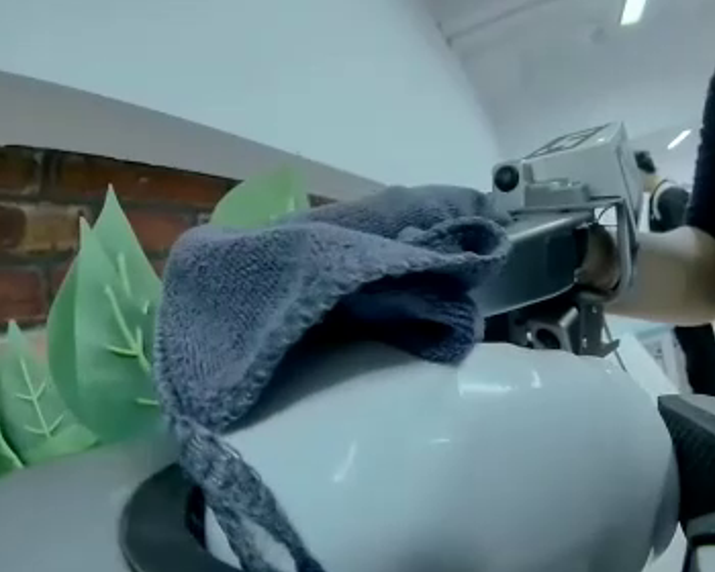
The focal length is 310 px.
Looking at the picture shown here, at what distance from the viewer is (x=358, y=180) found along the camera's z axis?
0.548 metres

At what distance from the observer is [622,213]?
122mm

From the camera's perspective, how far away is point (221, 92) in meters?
0.318

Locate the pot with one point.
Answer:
[495,470]

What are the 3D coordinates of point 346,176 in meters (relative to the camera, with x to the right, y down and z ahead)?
(-0.025, -0.180, 0.516)

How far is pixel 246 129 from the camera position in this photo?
0.341 m

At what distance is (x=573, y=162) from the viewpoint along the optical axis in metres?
0.138

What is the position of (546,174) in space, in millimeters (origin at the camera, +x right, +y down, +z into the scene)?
(112, -70, 157)

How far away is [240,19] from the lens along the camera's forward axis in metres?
0.347

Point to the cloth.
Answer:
(331, 287)

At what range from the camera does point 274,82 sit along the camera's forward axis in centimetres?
39.1

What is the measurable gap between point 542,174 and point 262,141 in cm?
31.7

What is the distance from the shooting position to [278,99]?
1.289 feet
